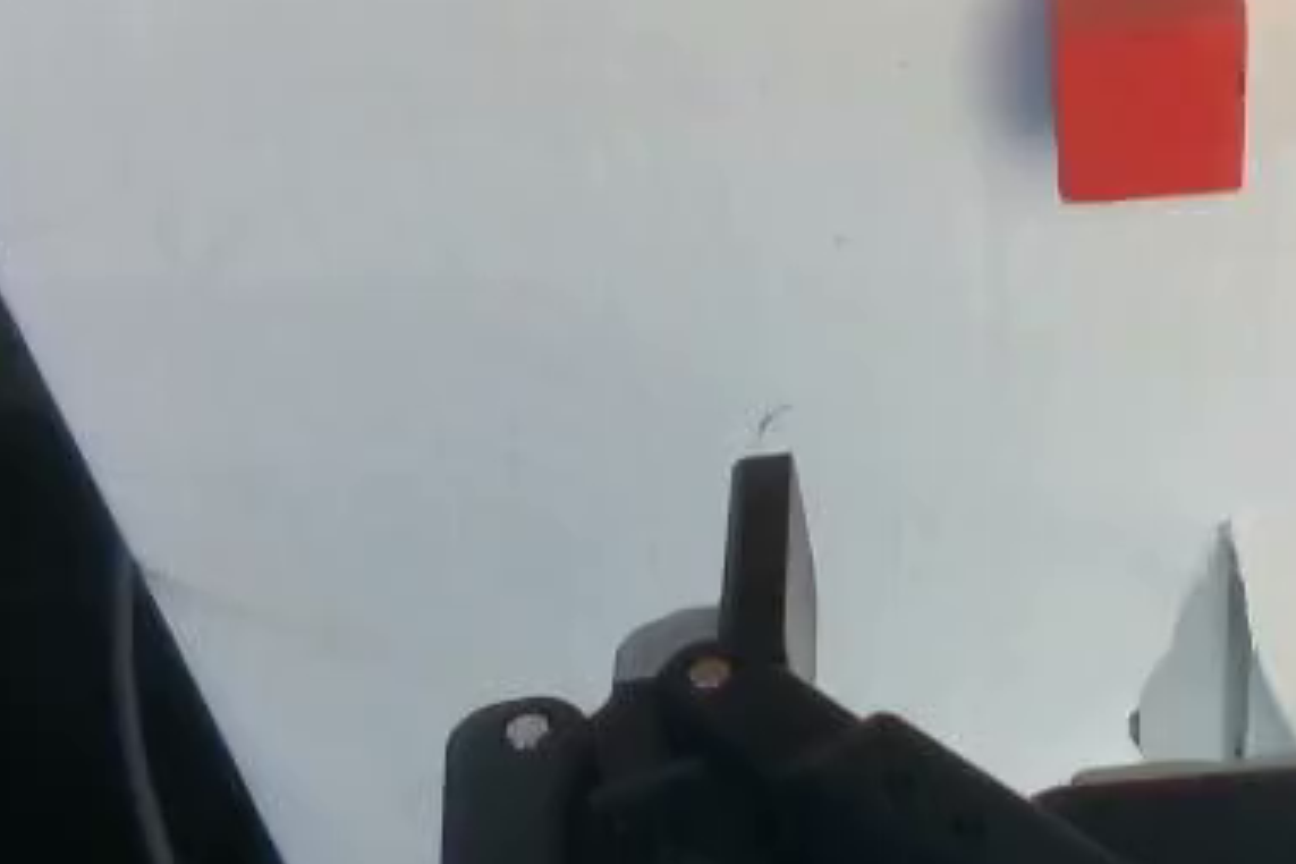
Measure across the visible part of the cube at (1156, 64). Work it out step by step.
Real size ≈ 4.8 cm
Edges: (1052, 72), (1245, 58)
Apparent size = √((1245 - 1052)² + (72 - 58)²) = 194 px
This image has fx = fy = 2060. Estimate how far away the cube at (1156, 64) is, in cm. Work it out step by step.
Distance from the camera = focal length × real size / apparent size = 2060 × 4.8 / 194 = 51.0 cm
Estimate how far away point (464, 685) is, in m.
0.769
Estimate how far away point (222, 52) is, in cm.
58.0
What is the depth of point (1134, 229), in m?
0.616
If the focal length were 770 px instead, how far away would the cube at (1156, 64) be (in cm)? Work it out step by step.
Distance from the camera = focal length × real size / apparent size = 770 × 4.8 / 194 = 19.1 cm
